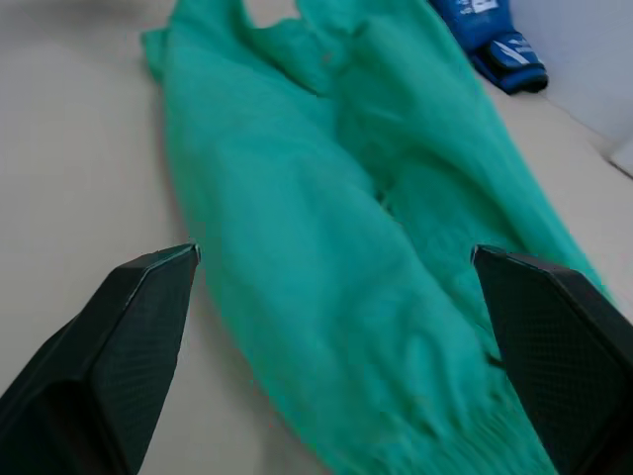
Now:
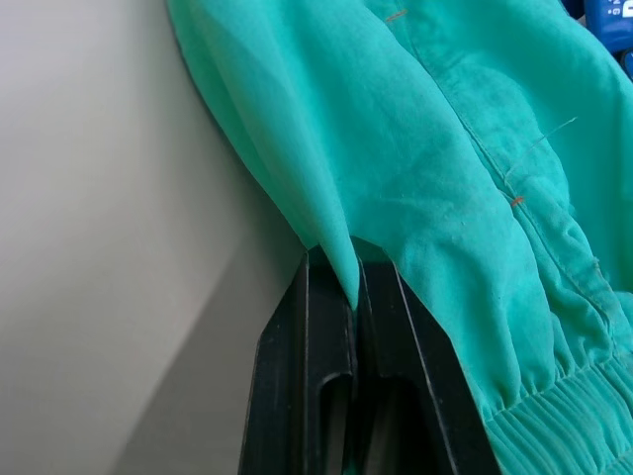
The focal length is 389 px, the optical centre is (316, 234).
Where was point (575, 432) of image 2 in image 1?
out of view
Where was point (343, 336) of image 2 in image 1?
on the gripper
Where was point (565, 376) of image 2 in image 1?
out of view
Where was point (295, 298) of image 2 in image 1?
on the gripper
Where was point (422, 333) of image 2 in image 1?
on the gripper
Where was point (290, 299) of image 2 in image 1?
on the gripper
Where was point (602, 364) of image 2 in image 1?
out of view
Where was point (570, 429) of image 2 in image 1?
out of view
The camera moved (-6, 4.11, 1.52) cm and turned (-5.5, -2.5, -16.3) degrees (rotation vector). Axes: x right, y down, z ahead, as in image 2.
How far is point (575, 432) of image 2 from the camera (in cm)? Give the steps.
Same point in image 1: out of view, so can't triangulate
Depth by eye ≈ 8.9 cm
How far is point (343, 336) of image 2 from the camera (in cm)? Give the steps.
Same point in image 1: it moves with the camera, so can't triangulate
Depth by eye ≈ 6.0 cm
